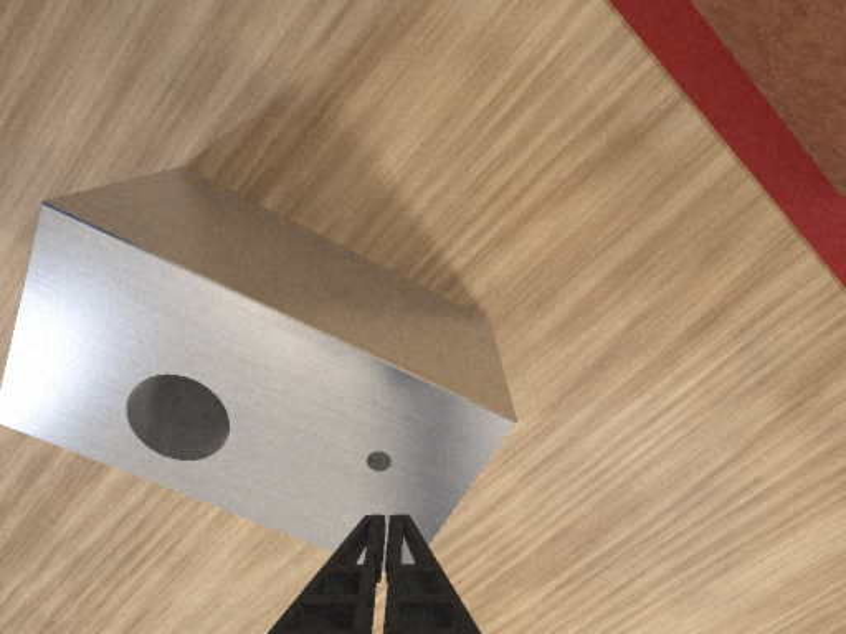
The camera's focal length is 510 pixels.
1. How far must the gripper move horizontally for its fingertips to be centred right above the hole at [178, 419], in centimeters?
6 cm
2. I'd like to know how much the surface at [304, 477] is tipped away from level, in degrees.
0°
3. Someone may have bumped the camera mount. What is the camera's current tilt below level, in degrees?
67°
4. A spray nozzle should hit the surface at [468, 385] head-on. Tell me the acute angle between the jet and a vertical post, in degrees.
90°
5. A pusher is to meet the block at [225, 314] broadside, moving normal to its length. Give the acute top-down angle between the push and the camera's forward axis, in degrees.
28°
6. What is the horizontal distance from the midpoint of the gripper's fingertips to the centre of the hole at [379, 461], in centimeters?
1 cm
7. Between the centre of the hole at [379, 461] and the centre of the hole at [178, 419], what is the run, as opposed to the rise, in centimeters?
6 cm
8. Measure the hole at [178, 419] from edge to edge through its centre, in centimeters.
3 cm
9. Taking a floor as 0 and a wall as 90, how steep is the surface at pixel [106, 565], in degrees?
0°
